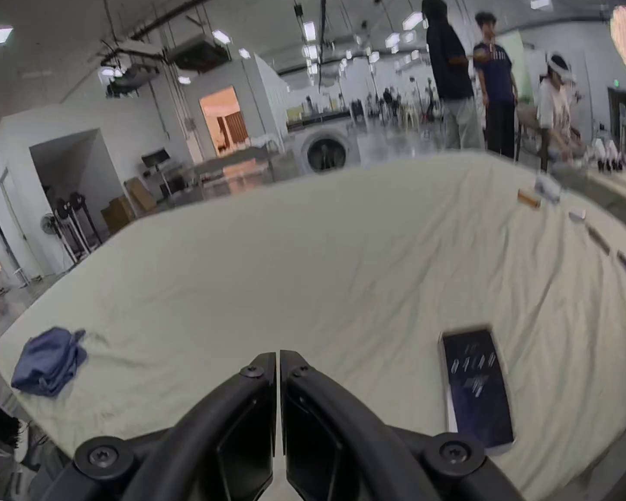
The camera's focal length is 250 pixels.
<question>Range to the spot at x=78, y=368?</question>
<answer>about 29.3 centimetres</answer>
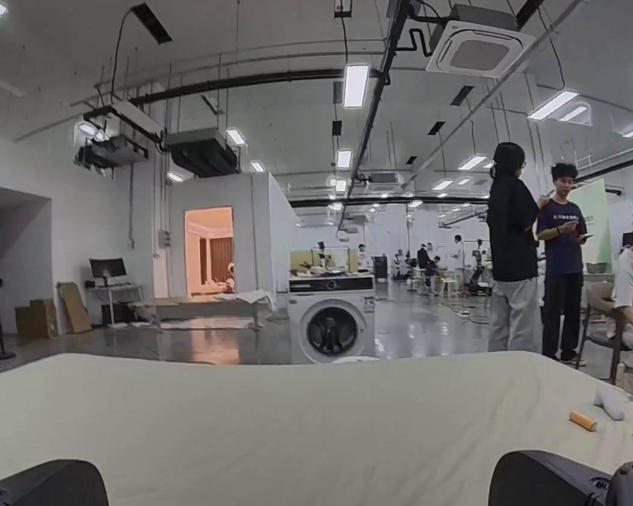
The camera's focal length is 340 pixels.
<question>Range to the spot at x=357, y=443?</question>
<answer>about 57.7 centimetres</answer>
